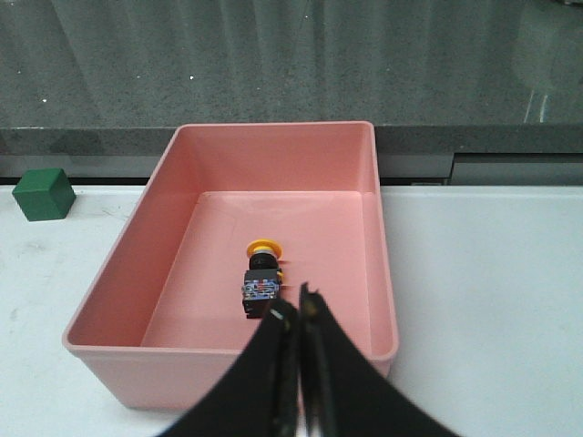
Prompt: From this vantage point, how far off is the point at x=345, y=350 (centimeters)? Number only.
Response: 8.5

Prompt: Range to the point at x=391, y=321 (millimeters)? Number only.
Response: 314

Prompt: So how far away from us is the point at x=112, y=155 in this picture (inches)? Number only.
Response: 24.0

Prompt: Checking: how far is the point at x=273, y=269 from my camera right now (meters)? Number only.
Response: 0.452

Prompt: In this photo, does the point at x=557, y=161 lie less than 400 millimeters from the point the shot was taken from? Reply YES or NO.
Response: NO.

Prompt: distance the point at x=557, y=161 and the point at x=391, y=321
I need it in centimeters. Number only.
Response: 38.6

